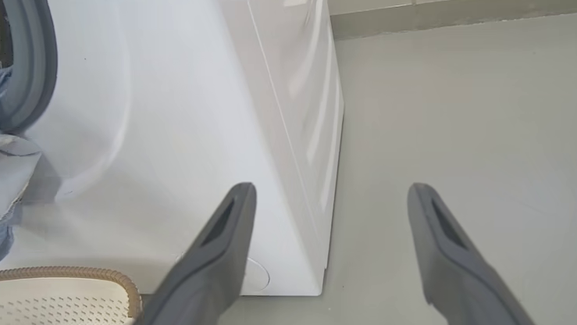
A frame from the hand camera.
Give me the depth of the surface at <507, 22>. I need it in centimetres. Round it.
Approx. 85 centimetres.
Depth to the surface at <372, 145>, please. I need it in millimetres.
Approx. 656 millimetres.
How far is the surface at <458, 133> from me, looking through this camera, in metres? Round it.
Approx. 0.63 metres.
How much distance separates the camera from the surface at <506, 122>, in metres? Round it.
Approx. 0.62 metres.
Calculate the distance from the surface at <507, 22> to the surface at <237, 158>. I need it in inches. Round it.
Approx. 33 inches.
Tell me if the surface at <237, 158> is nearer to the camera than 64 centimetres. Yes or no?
Yes.
